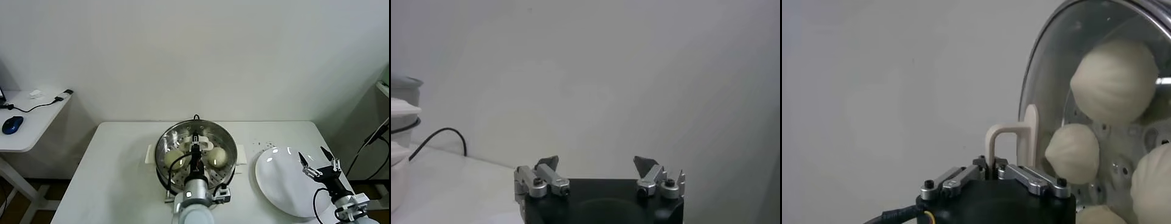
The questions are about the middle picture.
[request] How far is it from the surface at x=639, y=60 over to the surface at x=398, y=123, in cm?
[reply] I'd say 49.7 cm.
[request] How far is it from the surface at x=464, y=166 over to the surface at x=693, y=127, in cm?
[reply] I'd say 62.5 cm.
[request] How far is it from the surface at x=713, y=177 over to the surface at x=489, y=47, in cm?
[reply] I'd say 71.6 cm.
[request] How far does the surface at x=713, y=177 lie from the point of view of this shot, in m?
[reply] It's 0.508 m away.
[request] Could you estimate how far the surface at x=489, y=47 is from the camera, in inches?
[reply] The depth is 23.1 in.
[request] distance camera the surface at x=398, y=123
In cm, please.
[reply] Looks like 29.5 cm.
